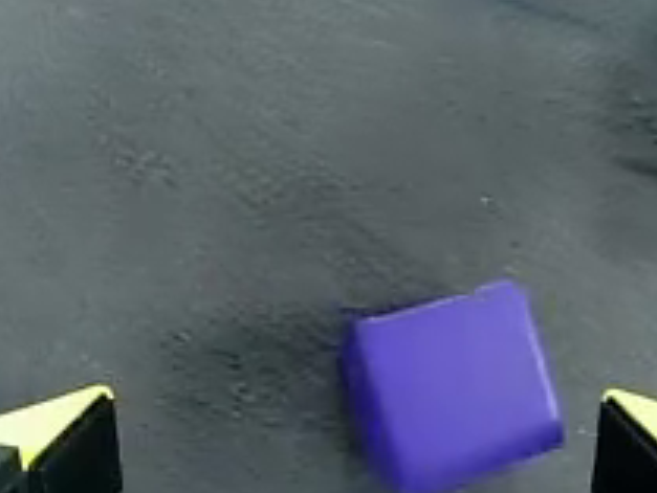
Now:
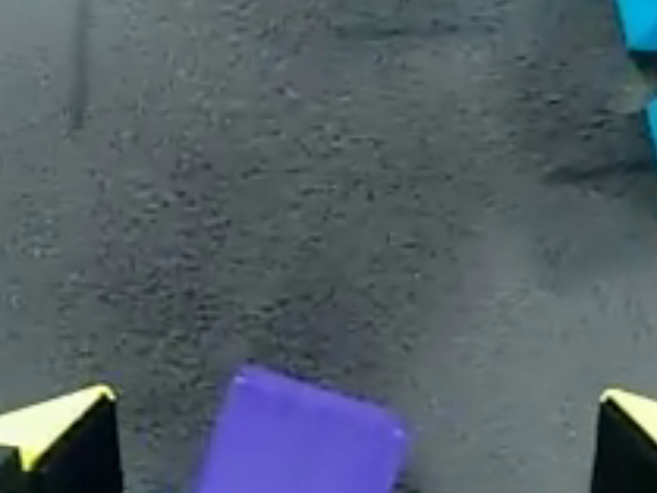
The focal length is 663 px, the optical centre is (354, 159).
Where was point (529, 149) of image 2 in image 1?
[605, 131]
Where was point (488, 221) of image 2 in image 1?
[558, 178]
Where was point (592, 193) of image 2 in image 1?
[653, 187]
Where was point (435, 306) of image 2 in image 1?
[493, 232]
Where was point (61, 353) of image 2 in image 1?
[139, 160]
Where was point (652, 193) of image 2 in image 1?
out of view
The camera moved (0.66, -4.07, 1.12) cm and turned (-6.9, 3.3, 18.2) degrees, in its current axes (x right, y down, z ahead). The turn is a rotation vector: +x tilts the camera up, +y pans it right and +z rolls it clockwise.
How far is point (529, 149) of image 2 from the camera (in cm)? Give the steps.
Match in image 1: (605, 131)
Lens distortion: too large to triangulate
Depth ≈ 14.6 cm
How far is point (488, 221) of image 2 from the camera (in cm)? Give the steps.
Match in image 1: (558, 178)
Lens distortion: too large to triangulate
Depth ≈ 14.1 cm
